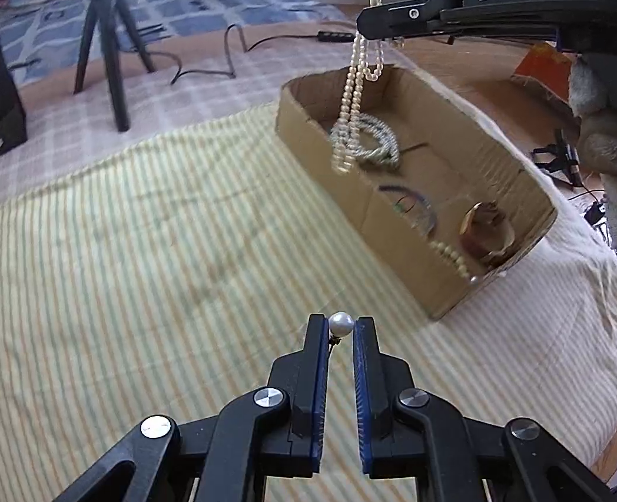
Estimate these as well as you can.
farthest of pixel (152, 220) and pixel (324, 106) = pixel (324, 106)
est. distance pixel (33, 225) to pixel (152, 220) (centimetres) = 12.2
farther from viewpoint pixel (33, 225) vs pixel (37, 151) = pixel (37, 151)
